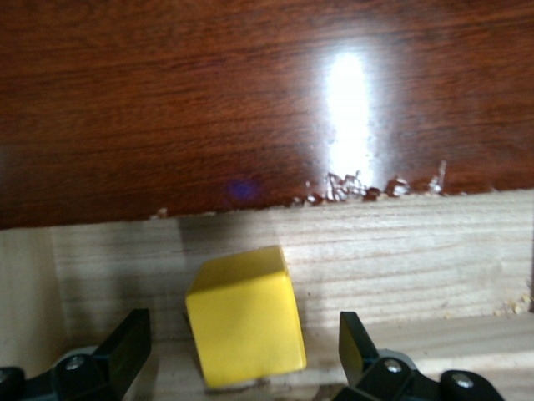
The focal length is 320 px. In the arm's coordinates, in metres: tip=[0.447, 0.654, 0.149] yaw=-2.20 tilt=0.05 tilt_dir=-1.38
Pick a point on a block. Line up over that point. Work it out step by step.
Block: at (244, 325)
Where the gripper would land: (247, 319)
Error right in the image ≈ -0.001 m
Error up in the image ≈ 0.006 m
Image right, in the arm's axes = (cos(yaw), sin(yaw)) = (cos(-2.20), sin(-2.20)) = (-0.589, -0.808)
Image up, in the arm's axes = (-sin(yaw), cos(yaw)) = (0.808, -0.589)
Move = error right × image right + error up × image up = -0.001 × (-0.589, -0.808) + 0.006 × (0.808, -0.589) = (0.005, -0.003) m
Goal = tip + move = (0.447, 0.654) + (0.005, -0.003) = (0.452, 0.651) m
Length of the move = √(0.005² + (-0.003)²) = 0.006 m
Lined up to begin with (within 0.02 m)? 0.006 < 0.02, so yes
